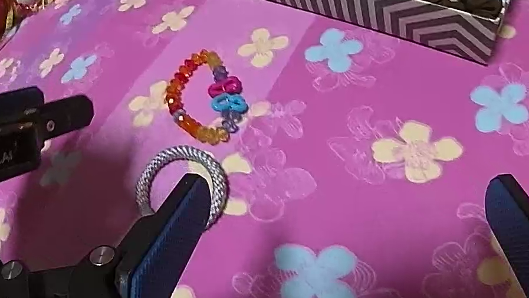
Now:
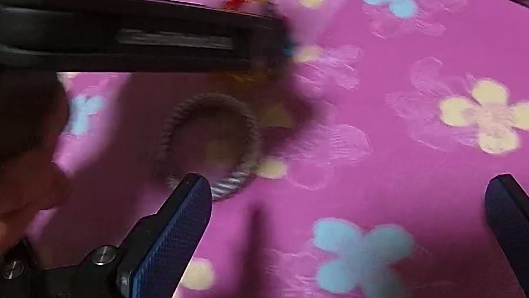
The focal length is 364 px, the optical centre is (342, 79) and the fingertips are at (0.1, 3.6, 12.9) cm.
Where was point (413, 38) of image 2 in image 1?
[348, 89]
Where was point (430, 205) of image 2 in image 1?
[369, 228]
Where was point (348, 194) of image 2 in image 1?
[300, 223]
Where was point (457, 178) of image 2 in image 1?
[390, 205]
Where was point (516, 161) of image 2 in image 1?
[439, 188]
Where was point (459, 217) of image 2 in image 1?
[395, 237]
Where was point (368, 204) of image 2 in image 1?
[317, 230]
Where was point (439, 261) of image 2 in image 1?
[380, 273]
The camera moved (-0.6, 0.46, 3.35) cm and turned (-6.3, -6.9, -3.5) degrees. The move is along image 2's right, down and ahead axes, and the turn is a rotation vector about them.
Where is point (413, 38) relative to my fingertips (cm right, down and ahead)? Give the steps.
Same point in image 1: (348, 89)
Lens distortion: small
Corrected for the turn = (348, 89) rotated by (6.3, 6.9, 3.5) degrees = (393, 50)
Parallax in x = 393 - 413 = -20 px
Pixels from centre = 393 - 342 = 51 px
Depth = (focal length * move right - pixels from centre * move ahead) / parallax = (364 * (-0.6) - 51 * 3.35) / (-20) = (-218.4 - 170.85) / (-20) = -389.25 / (-20) = 19.5 cm
Right of the camera = (x - centre x) * depth / focal length = (413 - 342) * 19.5 / 364 = 3.8 cm
Down from the camera = (y - centre y) * depth / focal length = (38 - 79) * 19.5 / 364 = -2.2 cm
From the fingertips = (right, down, depth) - fingertips = (3.8, -2.2, 19.5) - (0.1, 3.6, 12.9) = (3.7, -5.8, 6.6) cm
Between the fingers? no
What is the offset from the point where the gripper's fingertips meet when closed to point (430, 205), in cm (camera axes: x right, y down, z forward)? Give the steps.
Same point in image 1: (369, 228)
Lens distortion: too large to triangulate
Depth: about 13.3 cm
Right of the camera: about 3.4 cm
Down from the camera: about 4.9 cm
From the fingertips = (right, down, depth) - fingertips = (3.4, 4.9, 13.3) - (0.1, 3.6, 12.9) = (3.3, 1.3, 0.4) cm
Between the fingers? maybe
